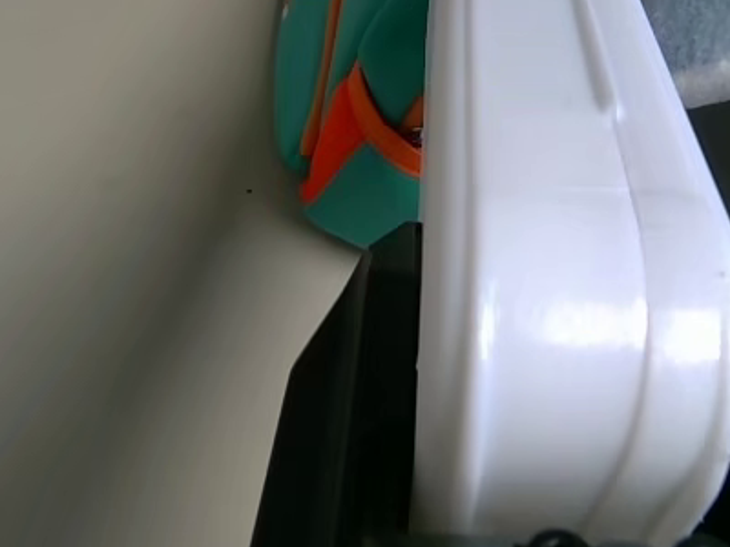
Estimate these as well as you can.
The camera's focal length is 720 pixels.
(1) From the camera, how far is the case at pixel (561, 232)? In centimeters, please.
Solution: 7.4 cm
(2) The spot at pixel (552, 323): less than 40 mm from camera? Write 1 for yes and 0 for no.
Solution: 0
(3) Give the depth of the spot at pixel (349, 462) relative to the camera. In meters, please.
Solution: 0.080 m
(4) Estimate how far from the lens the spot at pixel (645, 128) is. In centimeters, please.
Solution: 8.5 cm
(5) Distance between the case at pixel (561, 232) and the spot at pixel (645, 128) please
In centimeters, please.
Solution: 2.2 cm
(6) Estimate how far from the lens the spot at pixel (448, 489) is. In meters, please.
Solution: 0.075 m
